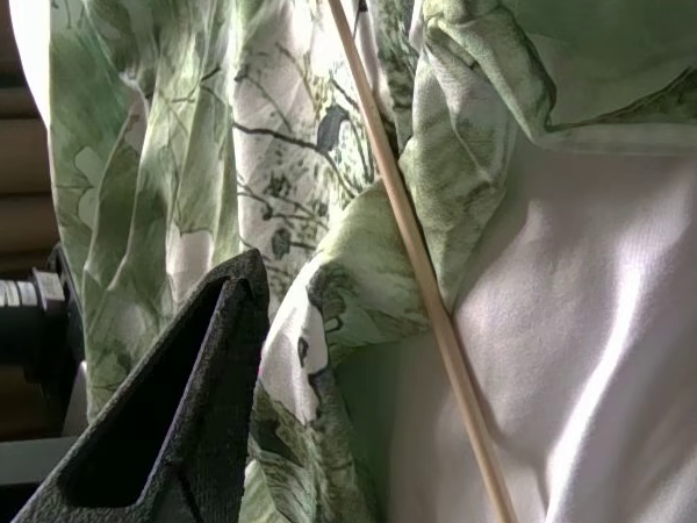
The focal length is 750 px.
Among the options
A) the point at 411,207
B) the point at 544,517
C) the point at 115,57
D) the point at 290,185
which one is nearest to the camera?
the point at 544,517

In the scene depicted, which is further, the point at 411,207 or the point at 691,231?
the point at 411,207

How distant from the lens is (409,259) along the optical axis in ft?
0.53

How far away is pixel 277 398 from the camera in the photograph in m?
0.20

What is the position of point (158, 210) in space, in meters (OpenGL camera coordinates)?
(-0.086, 0.023, -0.367)

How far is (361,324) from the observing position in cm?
17.4

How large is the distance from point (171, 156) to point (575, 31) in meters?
0.27

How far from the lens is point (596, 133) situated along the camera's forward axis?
98 millimetres

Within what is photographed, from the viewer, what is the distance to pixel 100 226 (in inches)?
15.85

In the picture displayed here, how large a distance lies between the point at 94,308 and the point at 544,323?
0.36 meters

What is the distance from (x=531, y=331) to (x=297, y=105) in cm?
12.2

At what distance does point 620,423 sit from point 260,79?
162mm

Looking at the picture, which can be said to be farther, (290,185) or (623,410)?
(290,185)

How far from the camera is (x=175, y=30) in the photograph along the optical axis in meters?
0.32

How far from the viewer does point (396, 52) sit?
15.9cm

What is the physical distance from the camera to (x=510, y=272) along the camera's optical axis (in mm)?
135

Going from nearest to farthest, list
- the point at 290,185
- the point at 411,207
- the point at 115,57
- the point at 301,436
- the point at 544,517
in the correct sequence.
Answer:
the point at 544,517 < the point at 411,207 < the point at 301,436 < the point at 290,185 < the point at 115,57

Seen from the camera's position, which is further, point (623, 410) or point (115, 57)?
point (115, 57)

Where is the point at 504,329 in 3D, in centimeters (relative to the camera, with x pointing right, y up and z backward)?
(3.0, -1.3, -13.9)

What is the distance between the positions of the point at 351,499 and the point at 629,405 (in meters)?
0.09

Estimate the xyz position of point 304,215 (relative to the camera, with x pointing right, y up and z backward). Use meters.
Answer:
(-0.012, 0.013, -0.225)

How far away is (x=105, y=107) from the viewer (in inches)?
15.67

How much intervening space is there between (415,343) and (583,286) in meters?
0.06
